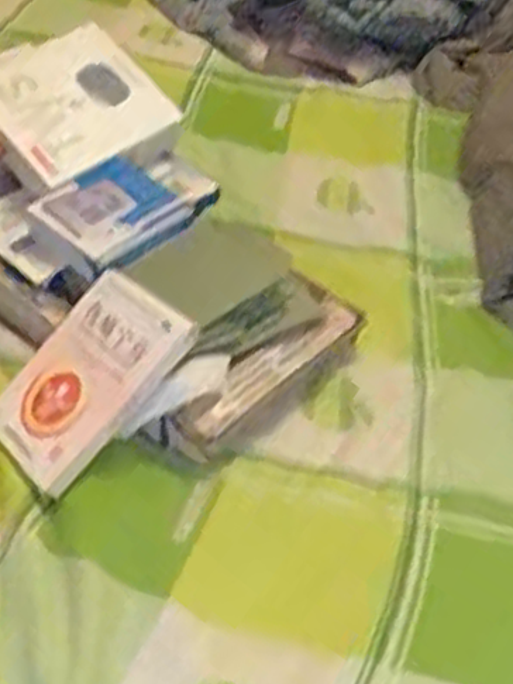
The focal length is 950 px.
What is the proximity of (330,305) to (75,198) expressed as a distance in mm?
252

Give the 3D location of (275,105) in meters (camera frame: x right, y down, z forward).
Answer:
(0.024, -0.293, 1.164)

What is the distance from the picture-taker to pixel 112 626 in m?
0.698

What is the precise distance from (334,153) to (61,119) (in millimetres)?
349

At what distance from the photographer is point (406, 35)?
1.168m

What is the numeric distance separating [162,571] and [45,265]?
29.5cm

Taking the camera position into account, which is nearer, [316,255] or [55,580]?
[55,580]

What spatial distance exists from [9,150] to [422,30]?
553mm

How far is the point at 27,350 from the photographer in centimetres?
82.9

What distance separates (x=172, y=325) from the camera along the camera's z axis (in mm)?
748

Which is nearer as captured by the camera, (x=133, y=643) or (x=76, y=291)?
(x=133, y=643)

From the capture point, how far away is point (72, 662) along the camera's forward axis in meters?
0.686

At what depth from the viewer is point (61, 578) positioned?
0.709m

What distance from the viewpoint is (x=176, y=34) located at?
126.8 cm

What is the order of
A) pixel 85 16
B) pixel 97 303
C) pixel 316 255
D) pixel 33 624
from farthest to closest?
pixel 85 16
pixel 316 255
pixel 97 303
pixel 33 624

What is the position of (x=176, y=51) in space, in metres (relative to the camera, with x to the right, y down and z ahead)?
(-0.108, -0.393, 1.262)

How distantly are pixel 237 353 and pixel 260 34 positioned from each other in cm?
58.9

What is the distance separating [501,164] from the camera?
3.894 feet

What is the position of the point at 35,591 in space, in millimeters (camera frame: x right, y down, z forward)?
(-160, 179, 701)

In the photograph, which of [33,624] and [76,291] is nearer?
[33,624]

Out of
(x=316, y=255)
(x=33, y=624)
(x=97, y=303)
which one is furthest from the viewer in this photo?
(x=316, y=255)

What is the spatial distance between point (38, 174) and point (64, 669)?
43.7 cm

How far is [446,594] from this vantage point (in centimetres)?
73.0
